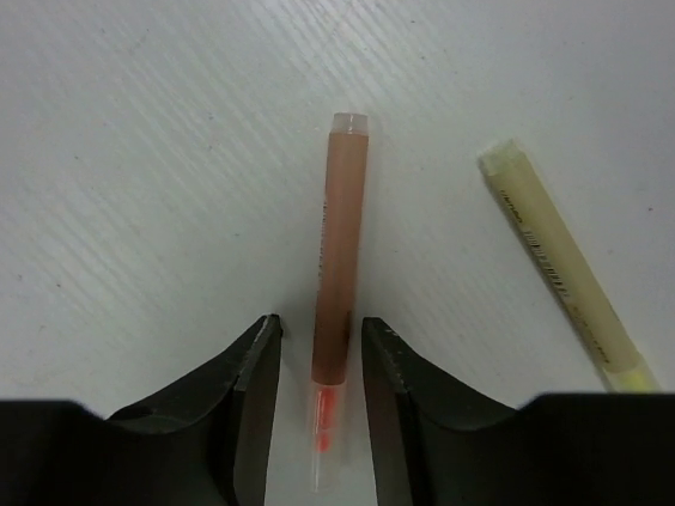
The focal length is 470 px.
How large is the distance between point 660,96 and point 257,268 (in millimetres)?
129

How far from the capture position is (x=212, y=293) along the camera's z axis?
14.7 cm

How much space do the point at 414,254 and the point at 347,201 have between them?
0.027 metres

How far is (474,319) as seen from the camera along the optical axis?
0.152 m

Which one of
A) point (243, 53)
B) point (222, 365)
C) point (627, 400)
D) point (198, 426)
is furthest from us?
point (243, 53)

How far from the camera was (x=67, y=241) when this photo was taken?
0.465ft

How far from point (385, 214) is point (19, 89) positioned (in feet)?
0.372

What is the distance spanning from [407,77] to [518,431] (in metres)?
0.114

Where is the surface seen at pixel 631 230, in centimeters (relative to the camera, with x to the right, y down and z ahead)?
(9.1, -0.7, 14.8)

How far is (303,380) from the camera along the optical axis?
0.154 metres

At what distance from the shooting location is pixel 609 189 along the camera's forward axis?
145 millimetres

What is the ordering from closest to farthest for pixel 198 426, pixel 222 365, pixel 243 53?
1. pixel 198 426
2. pixel 222 365
3. pixel 243 53

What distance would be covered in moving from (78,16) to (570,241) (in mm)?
157

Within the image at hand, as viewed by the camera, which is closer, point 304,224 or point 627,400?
point 627,400

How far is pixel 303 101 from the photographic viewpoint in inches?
5.38

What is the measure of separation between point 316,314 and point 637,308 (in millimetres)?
103

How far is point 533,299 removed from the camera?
151 millimetres

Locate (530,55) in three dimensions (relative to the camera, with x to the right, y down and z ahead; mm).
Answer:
(55, -56, 137)

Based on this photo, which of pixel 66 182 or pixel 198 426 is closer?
pixel 198 426

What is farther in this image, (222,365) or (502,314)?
(502,314)

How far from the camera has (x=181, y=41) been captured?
0.433ft

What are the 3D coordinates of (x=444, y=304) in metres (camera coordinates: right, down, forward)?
(0.034, 0.016, 0.150)

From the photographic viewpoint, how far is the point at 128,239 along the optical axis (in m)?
0.142
